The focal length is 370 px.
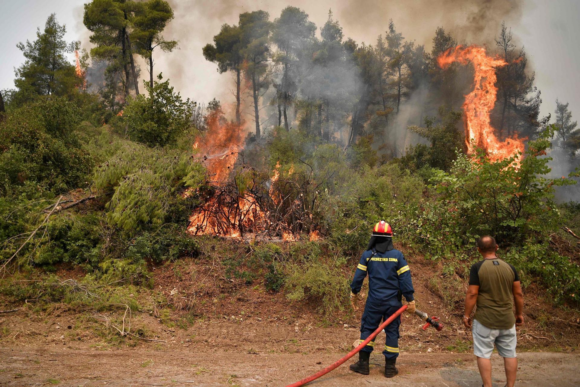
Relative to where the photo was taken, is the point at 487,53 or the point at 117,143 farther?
the point at 487,53

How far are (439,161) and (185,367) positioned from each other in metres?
19.4

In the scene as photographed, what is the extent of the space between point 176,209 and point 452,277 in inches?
272

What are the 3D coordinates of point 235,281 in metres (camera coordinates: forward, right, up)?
(8.35, -1.23, -1.98)

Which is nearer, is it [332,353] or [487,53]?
[332,353]

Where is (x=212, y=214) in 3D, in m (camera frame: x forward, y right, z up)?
(10.47, -2.21, -0.60)

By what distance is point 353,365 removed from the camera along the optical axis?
4.81m

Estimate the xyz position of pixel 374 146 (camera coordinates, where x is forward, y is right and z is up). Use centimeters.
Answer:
(3244, 742, 416)

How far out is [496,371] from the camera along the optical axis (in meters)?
4.93

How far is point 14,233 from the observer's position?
8.46m

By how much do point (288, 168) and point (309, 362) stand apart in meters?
7.98

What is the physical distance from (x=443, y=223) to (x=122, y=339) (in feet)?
24.1

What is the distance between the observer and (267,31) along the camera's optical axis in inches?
1136

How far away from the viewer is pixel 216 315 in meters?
7.36

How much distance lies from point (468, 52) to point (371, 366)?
95.6 feet

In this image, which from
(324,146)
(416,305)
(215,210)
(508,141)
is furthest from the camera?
(508,141)

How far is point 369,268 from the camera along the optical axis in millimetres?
4879

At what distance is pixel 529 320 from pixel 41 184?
12458 millimetres

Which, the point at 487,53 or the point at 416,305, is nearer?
the point at 416,305

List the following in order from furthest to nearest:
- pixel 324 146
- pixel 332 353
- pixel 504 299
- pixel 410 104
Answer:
1. pixel 410 104
2. pixel 324 146
3. pixel 332 353
4. pixel 504 299

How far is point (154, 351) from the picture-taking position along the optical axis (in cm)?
583

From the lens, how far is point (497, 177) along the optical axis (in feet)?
26.3

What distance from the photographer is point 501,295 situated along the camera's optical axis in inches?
156
